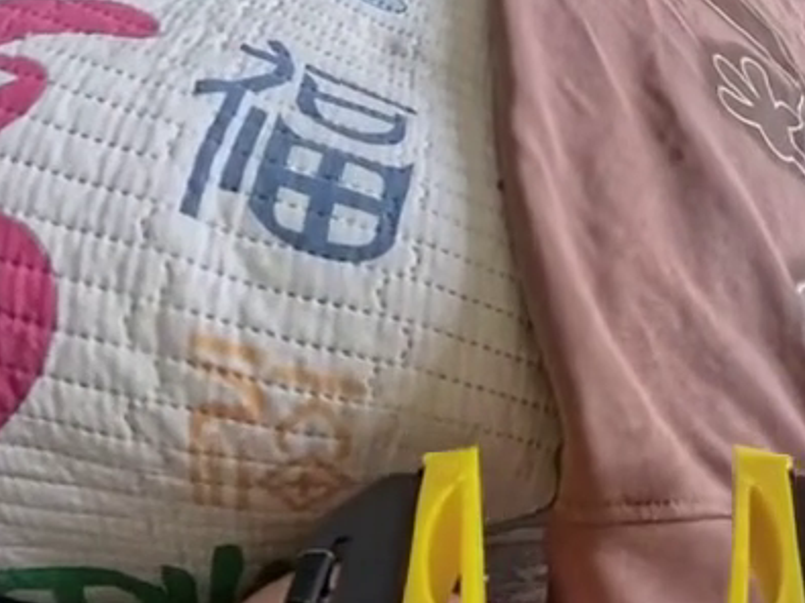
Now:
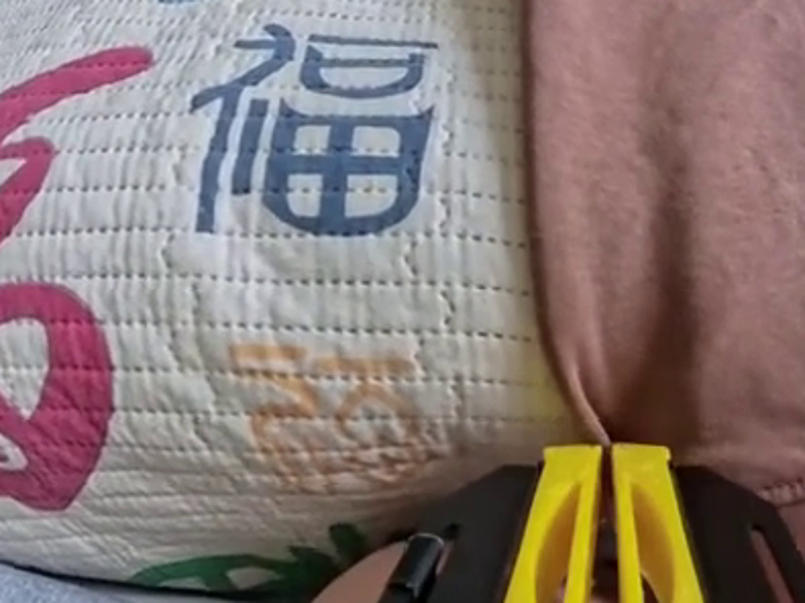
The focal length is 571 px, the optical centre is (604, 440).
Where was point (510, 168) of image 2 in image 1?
[472, 234]
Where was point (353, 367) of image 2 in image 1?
[309, 381]
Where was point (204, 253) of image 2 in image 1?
[185, 236]
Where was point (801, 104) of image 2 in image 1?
[691, 233]
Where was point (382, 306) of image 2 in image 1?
[347, 329]
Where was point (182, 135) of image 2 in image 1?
[182, 114]
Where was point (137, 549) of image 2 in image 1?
[0, 545]
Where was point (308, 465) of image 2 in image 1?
[229, 474]
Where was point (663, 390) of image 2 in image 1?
[577, 444]
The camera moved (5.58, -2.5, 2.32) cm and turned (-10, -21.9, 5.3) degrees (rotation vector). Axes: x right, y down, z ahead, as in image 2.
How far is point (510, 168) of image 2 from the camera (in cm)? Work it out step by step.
In image 1: (472, 234)
Lens distortion: too large to triangulate
Estimated depth: about 19.7 cm
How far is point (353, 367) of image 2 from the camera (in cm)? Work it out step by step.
In image 1: (309, 381)
Lens distortion: too large to triangulate
Estimated depth: about 19.0 cm
